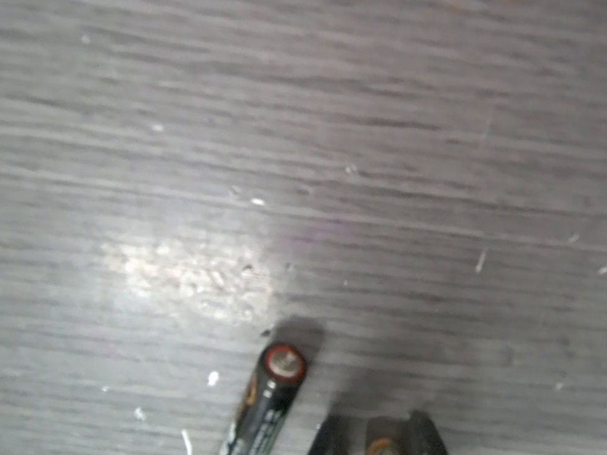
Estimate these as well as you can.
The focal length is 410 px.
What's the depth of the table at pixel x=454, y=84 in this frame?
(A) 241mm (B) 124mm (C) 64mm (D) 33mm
C
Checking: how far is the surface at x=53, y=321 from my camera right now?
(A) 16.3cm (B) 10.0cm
B
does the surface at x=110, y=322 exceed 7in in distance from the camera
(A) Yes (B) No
B
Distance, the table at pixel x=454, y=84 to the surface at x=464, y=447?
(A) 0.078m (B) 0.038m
A
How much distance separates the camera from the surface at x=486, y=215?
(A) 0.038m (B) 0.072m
B
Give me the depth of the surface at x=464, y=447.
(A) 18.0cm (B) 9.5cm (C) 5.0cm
B
